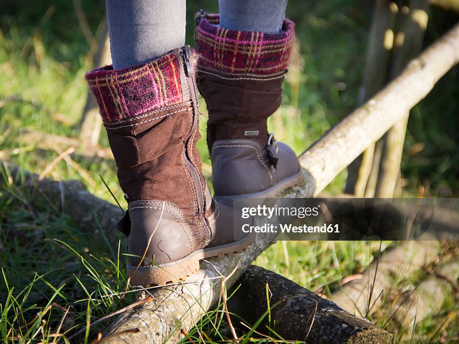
Please estimate the real-world length of the boot zipper at [192, 131], taking its longest visible dimension.
a) 22.2cm
b) 11.0cm
c) 5.5cm
d) 44.6cm
a

teleop here, will the brown leather boot at [161, 169] fit between the pads at 20cm open?
a) Yes
b) No
a

In this picture, how far from the camera is the wooden pole at [91, 103]?
a) 69.0cm
b) 134.9cm
b

how far is it the wooden pole at [91, 103] to the boot sole at [182, 264]
a) 14.1cm
b) 64.9cm
c) 30.3cm
d) 6.6cm
b

How long is the brown leather boot at [161, 169] in actual size?
a) 11.2cm
b) 24.3cm
b

Length of the plaid boot cuff at [242, 47] (longest side)?
a) 11.9cm
b) 6.6cm
c) 21.4cm
a

